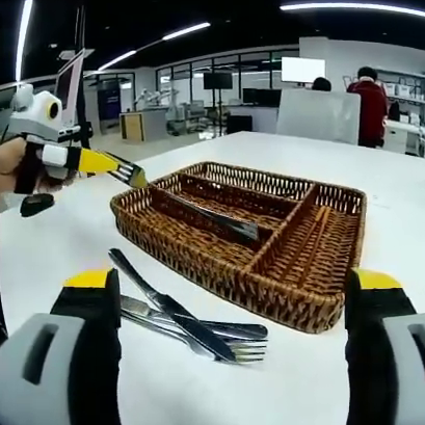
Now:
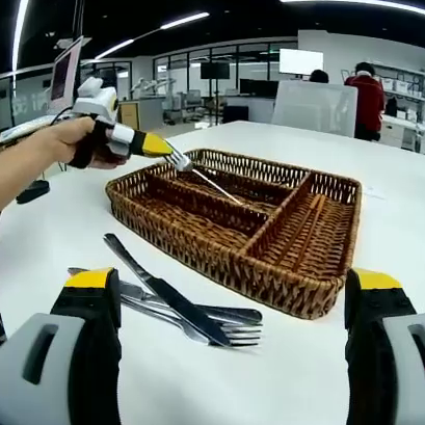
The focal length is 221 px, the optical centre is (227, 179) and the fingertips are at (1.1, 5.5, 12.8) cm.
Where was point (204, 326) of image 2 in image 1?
[209, 341]
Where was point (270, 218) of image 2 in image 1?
[275, 233]
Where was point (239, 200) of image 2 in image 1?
[244, 213]
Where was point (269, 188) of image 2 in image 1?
[274, 201]
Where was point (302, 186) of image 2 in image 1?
[307, 198]
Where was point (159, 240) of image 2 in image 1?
[164, 256]
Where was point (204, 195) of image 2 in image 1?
[207, 210]
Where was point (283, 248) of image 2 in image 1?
[288, 263]
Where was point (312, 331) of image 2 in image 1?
[317, 346]
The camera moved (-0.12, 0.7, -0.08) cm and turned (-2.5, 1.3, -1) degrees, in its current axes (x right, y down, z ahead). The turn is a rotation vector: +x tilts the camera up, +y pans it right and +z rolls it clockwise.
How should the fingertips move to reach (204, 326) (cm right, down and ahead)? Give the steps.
In image 1: (209, 341)
Lens distortion: too large to triangulate
Depth by eye ≈ 15.8 cm
Right of the camera ≈ -2.0 cm
Down from the camera ≈ 12.6 cm
From the fingertips = (right, down, depth) − fingertips = (-2.0, 12.6, 15.8) − (1.1, 5.5, 12.8) = (-3.1, 7.1, 3.0) cm
Between the fingers? no
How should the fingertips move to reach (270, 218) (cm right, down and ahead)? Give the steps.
In image 1: (275, 233)
Lens distortion: small
With the camera's turn undone = (275, 233) rotated by (2.5, -1.3, 1) degrees = (268, 223)
Parallax in y = 223 − 218 = 5 px, too small to triangulate
Depth by eye ≈ 23.9 cm
Right of the camera ≈ 4.8 cm
Down from the camera ≈ 4.3 cm
From the fingertips = (right, down, depth) − fingertips = (4.8, 4.3, 23.9) − (1.1, 5.5, 12.8) = (3.7, -1.2, 11.1) cm
Between the fingers? no
